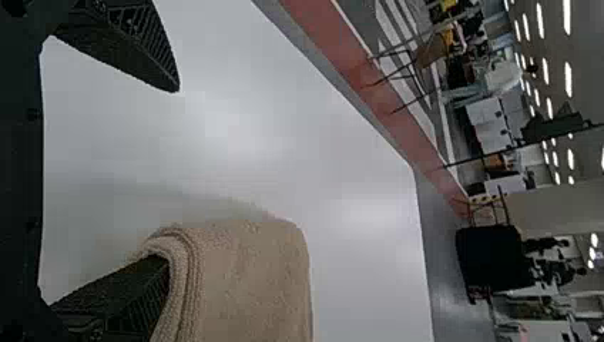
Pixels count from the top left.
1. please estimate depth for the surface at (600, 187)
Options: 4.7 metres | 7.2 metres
4.7 metres
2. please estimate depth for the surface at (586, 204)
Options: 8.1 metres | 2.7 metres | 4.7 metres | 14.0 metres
4.7 metres
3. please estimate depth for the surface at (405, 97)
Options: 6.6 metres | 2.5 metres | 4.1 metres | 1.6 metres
4.1 metres
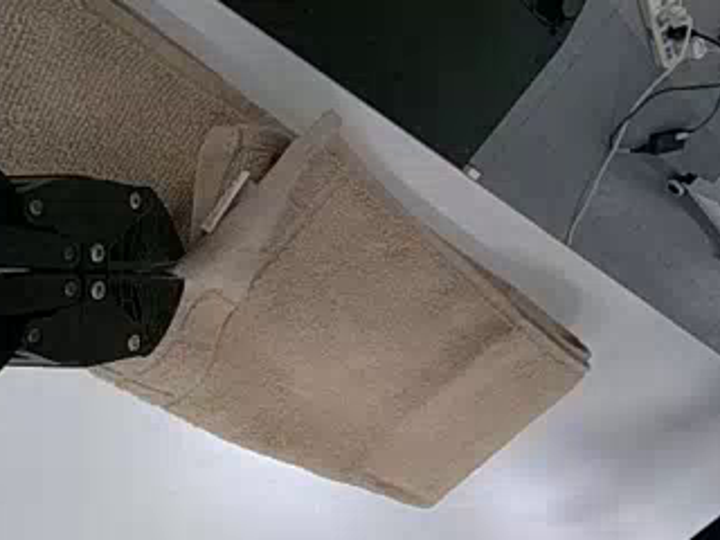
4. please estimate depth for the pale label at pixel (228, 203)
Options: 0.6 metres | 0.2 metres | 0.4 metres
0.2 metres
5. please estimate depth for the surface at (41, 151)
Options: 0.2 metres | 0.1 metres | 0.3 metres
0.2 metres
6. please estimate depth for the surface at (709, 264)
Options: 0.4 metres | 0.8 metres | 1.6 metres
1.6 metres
